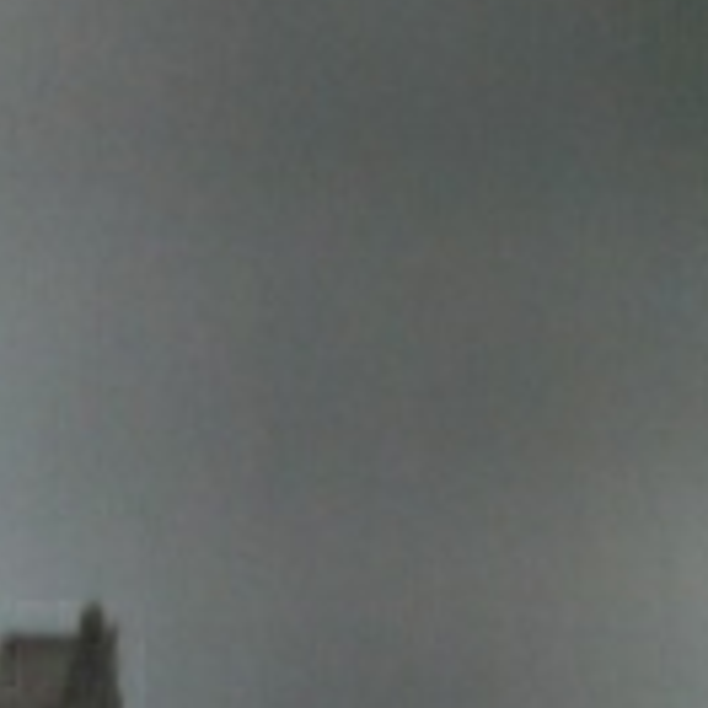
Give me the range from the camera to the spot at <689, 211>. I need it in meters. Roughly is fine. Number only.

0.15

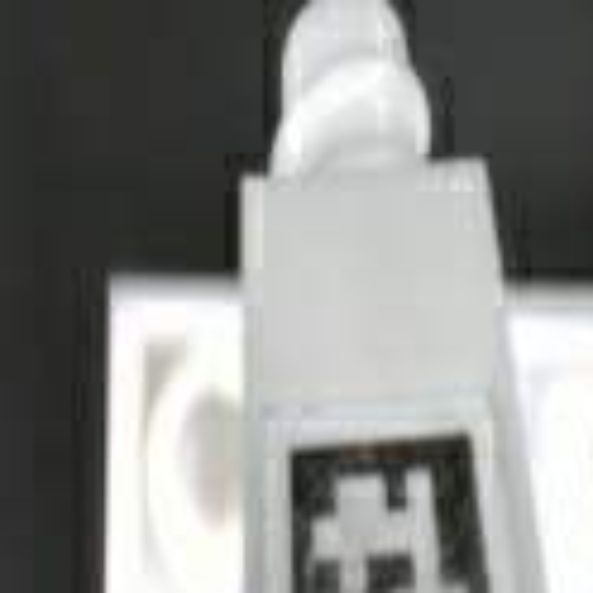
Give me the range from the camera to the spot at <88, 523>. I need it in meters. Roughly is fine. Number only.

0.22

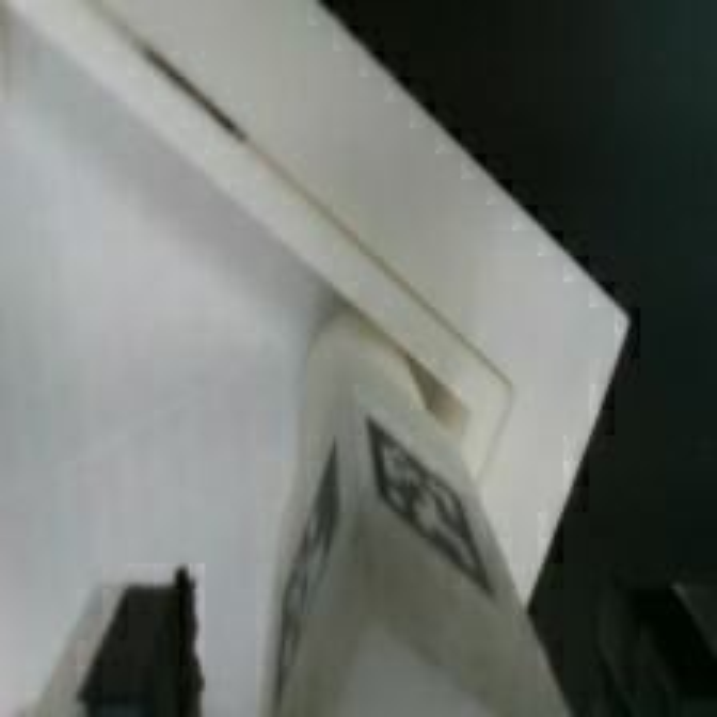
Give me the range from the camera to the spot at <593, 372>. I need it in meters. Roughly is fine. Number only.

0.12

